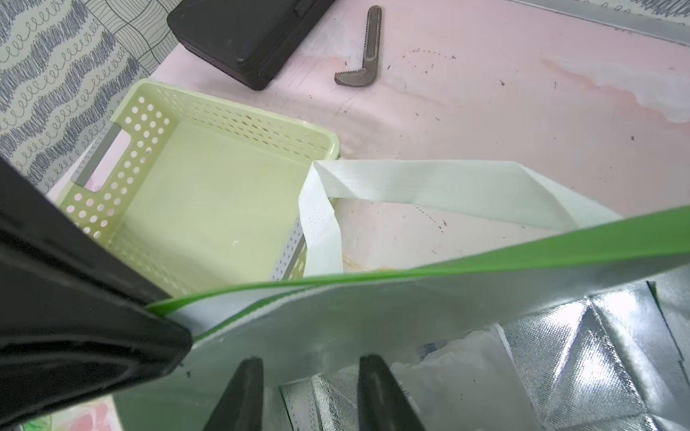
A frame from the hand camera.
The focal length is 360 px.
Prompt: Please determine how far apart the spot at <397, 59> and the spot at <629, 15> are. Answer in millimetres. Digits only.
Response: 248

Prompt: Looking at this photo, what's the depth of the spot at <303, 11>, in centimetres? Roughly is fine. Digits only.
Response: 44

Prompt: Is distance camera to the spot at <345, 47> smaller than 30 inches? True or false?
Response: True

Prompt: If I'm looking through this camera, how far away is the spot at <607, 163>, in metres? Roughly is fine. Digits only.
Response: 0.35

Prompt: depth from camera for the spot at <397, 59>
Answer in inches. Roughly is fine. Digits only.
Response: 17

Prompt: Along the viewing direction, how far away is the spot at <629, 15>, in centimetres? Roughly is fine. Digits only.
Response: 41

